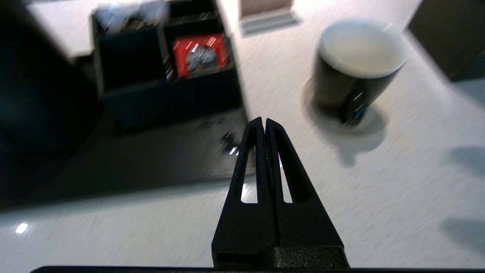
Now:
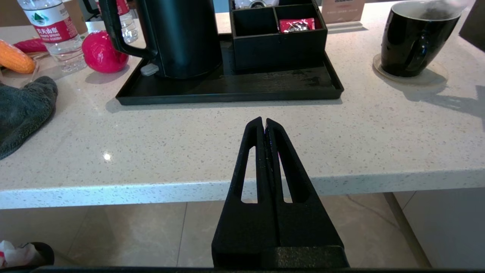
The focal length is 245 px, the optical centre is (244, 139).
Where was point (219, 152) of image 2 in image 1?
out of view
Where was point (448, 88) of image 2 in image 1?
[389, 137]
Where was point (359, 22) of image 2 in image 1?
[290, 10]
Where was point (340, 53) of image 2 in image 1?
[263, 77]
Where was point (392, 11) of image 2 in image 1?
[319, 48]
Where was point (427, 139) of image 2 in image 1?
[359, 241]
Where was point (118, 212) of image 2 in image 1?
hidden
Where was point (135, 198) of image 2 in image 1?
out of view
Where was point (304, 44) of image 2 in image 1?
[208, 85]
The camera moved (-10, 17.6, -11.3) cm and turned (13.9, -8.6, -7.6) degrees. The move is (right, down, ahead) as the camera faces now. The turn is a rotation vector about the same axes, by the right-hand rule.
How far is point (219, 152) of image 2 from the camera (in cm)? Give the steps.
Match in image 1: out of view, so can't triangulate
Depth by eye ≈ 31.7 cm
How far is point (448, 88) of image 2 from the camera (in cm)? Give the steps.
Match in image 1: (389, 137)
Lens distortion: small
With the camera's turn undone = (389, 137) rotated by (-13.9, 8.6, 7.6) degrees = (446, 226)
Disparity in y = 226 - 88 = 138 px
Pixels from centre = 226 - 139 = 87 px
Depth = (focal length × move down - pixels from centre × move ahead) / disparity = (245 × 17.6 - 87 × (-11.3)) / 138 = (4312 - (-983.1)) / 138 = 5295.1 / 138 = 38.4 cm
